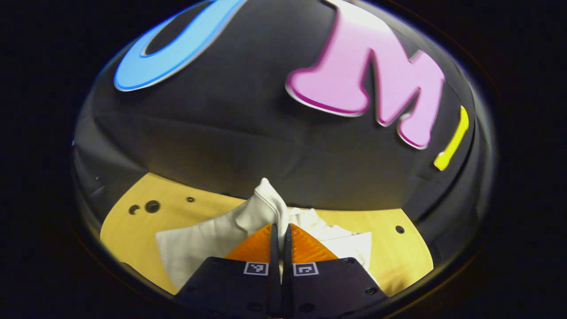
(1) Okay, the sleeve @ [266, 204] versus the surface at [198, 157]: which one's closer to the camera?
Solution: sleeve @ [266, 204]
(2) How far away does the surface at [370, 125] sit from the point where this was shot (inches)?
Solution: 7.0
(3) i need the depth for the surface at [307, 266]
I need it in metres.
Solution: 0.061
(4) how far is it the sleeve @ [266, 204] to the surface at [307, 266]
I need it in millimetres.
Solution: 97
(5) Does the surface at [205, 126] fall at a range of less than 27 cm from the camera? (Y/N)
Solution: Y
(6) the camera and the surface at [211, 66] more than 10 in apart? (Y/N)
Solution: N
